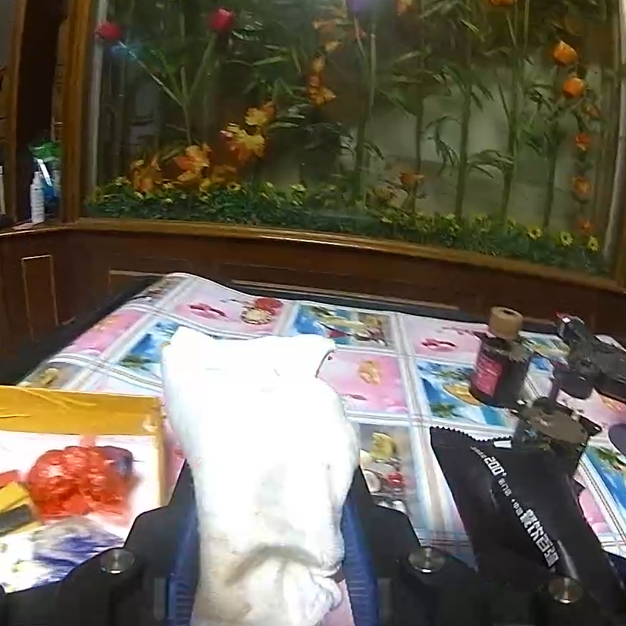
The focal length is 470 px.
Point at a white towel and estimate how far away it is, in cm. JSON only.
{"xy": [263, 476], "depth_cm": 10.3}
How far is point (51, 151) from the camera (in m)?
1.383
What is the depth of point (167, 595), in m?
0.072
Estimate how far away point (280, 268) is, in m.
1.352
